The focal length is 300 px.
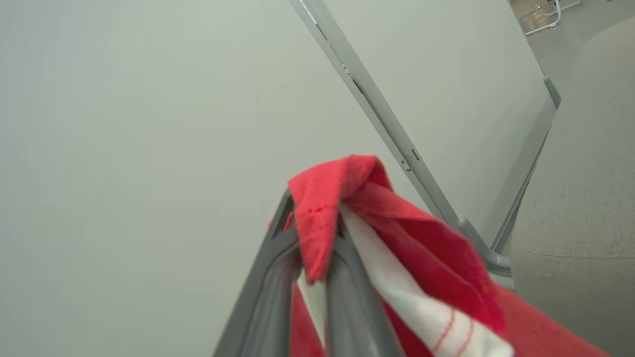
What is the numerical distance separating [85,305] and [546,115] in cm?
155.8

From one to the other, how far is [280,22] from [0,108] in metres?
0.486

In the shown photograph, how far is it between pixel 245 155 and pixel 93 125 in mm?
235

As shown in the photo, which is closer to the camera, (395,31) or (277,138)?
(277,138)

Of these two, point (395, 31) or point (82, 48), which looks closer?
point (82, 48)

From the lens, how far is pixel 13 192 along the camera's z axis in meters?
0.338

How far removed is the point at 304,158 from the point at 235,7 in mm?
320

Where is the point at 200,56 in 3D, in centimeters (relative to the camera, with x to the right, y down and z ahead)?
(-20.4, -21.4, 49.8)

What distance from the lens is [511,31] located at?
3.776 feet

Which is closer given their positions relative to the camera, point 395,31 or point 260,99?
point 260,99

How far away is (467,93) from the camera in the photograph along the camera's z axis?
3.110 feet

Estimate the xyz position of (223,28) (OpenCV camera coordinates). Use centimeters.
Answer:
(-17.4, -27.9, 52.8)

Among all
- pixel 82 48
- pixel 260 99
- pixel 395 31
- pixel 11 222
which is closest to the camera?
pixel 11 222

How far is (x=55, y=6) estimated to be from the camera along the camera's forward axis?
0.381 m

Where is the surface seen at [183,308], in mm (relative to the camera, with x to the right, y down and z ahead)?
(-209, 203, 442)

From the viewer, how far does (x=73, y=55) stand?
0.390 m

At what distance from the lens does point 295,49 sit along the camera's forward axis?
619 mm

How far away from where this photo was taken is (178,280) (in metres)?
0.442

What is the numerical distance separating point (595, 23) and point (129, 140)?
3065 millimetres

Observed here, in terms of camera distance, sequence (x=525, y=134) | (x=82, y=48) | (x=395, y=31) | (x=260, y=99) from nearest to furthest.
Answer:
1. (x=82, y=48)
2. (x=260, y=99)
3. (x=395, y=31)
4. (x=525, y=134)

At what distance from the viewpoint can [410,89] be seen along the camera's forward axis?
0.814 m

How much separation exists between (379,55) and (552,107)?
3.141ft

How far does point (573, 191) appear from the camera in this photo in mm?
547
